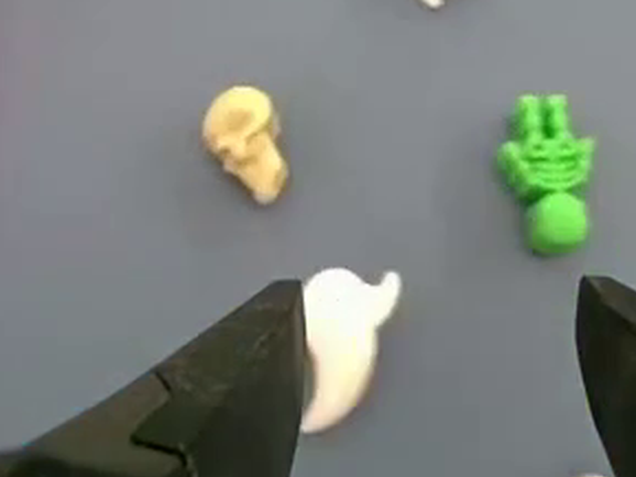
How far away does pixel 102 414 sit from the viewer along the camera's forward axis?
6.9 cm

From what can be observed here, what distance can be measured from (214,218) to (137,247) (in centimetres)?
1.7

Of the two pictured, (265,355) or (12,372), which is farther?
(12,372)

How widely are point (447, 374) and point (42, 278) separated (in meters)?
0.086

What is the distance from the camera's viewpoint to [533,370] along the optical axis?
0.150 m

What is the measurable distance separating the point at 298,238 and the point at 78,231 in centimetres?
4.6

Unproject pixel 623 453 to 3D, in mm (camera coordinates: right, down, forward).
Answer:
(39, 28, 90)

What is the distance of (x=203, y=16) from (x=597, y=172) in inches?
3.87

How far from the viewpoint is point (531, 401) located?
5.87 inches

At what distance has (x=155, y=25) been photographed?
6.50 inches

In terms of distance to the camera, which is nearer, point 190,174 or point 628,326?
point 628,326

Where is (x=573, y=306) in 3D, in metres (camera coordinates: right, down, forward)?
(0.056, 0.015, 0.154)

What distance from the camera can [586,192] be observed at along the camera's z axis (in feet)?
0.525

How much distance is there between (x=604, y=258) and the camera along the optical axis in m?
0.157

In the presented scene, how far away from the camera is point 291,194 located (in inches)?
6.19

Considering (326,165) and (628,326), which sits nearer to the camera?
(628,326)

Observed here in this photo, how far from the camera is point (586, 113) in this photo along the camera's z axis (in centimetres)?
16.5

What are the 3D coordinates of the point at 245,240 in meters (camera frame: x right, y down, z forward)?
(-0.015, 0.000, 0.154)

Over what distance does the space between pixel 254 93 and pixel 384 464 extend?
8.0cm

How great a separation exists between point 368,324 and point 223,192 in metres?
0.043

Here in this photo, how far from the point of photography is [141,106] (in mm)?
161
